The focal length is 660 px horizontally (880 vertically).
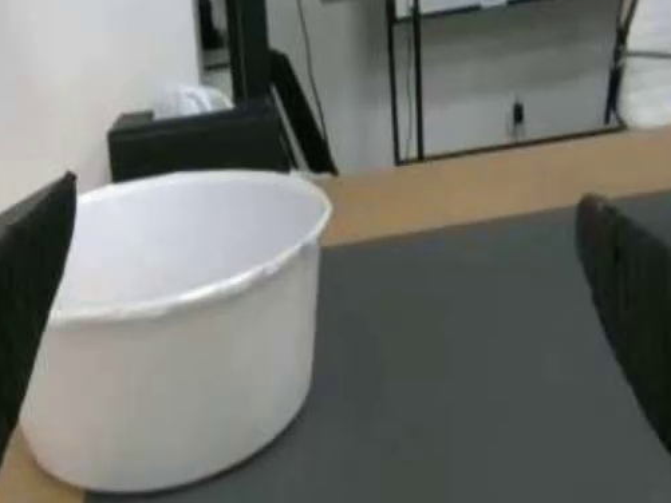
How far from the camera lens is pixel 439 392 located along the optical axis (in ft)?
1.381

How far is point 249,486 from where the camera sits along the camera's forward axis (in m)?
0.355

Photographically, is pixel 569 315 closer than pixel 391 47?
Yes

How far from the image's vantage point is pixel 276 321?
35.4cm

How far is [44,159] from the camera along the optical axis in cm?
82.6

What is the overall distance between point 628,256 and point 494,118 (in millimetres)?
3385

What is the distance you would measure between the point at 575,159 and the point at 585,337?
0.439 m

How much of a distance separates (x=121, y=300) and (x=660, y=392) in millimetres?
442

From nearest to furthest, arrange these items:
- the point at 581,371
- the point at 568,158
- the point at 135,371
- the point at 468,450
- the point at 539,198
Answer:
the point at 135,371
the point at 468,450
the point at 581,371
the point at 539,198
the point at 568,158

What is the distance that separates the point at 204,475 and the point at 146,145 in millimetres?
435

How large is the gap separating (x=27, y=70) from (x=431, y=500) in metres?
0.694

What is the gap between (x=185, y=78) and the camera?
2.758 ft

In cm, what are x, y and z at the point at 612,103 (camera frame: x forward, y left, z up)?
(265.0, -108.2, 44.0)

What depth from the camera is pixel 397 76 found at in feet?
10.244

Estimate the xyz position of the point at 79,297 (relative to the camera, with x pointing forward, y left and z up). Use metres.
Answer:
(0.471, 0.191, -0.026)

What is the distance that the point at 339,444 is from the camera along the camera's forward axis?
1.249 feet

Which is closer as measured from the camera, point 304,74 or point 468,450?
point 468,450

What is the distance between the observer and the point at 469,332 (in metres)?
0.486

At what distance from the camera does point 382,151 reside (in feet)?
10.709

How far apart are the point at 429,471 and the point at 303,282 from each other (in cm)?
10.3

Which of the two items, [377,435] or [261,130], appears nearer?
[377,435]

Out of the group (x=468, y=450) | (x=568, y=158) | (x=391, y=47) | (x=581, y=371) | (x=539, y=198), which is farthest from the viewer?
(x=391, y=47)

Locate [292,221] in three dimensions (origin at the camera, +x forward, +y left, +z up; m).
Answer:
(0.467, 0.032, 0.017)
